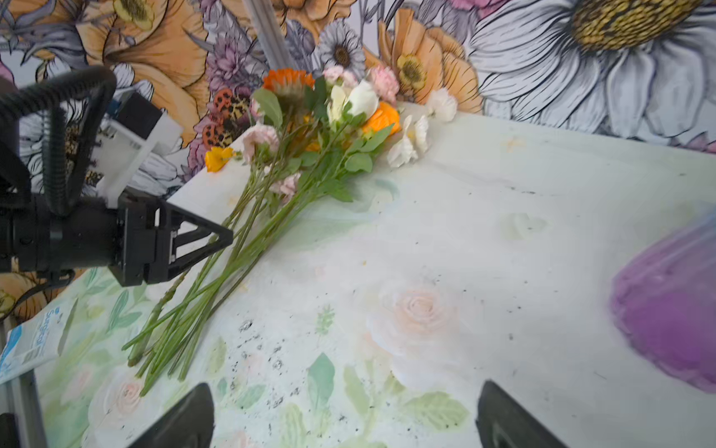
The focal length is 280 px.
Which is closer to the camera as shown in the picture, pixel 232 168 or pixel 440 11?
pixel 440 11

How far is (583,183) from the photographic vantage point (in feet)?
1.164

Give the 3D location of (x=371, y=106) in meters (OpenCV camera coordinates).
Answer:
(0.018, -0.164, 0.429)

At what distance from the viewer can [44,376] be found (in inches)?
14.59

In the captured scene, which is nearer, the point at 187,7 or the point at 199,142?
the point at 187,7

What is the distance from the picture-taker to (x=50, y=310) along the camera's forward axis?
0.442m

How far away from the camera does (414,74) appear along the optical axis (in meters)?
0.535

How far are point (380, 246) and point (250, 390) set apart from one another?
0.714 feet

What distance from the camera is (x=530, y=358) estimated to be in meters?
0.258

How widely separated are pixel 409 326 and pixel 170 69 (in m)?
0.628

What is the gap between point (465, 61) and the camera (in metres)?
0.462

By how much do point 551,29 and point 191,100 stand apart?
63.9cm

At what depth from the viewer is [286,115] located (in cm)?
47.9

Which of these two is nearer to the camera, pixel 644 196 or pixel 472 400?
pixel 472 400

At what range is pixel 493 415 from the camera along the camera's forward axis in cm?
8.3

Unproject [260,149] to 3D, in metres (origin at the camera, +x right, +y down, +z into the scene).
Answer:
(-0.170, -0.118, 0.479)

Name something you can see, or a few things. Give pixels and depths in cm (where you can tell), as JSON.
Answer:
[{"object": "blue packet", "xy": [26, 345], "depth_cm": 40.6}, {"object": "blue-purple vase", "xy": [689, 311]}]

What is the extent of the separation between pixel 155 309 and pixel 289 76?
38.1 centimetres
